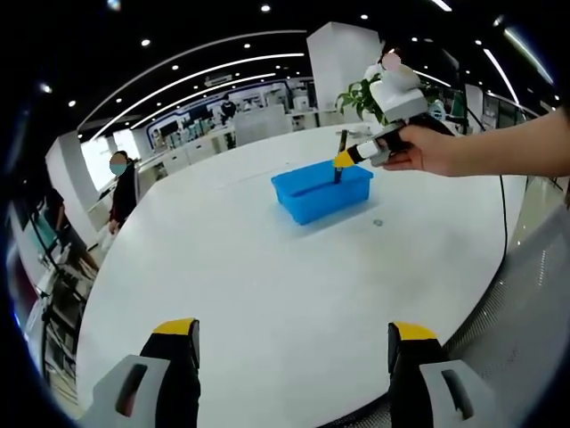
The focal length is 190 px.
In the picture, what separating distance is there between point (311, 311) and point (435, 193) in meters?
0.374

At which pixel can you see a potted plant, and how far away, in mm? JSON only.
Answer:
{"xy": [362, 93], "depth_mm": 566}

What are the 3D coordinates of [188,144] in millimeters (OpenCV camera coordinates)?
(-1439, -1158, 2064)

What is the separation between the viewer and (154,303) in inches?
9.09

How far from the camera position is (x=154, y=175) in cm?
281.1

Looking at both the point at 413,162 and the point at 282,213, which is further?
the point at 282,213

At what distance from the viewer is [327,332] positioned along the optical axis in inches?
6.97

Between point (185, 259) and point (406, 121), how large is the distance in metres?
0.415

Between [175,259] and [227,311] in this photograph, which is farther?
[175,259]

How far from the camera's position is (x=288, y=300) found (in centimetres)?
21.6

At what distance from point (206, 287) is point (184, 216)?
0.275 metres

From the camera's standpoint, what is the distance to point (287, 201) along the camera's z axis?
0.312 m

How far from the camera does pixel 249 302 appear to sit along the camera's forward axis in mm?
221

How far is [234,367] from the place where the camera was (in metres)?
0.156

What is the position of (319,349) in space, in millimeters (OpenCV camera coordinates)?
(25, 121, 163)

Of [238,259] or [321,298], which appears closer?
[321,298]

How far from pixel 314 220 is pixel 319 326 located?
0.186 metres

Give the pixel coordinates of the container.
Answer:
[321,189]

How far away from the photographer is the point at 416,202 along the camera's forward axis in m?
0.320
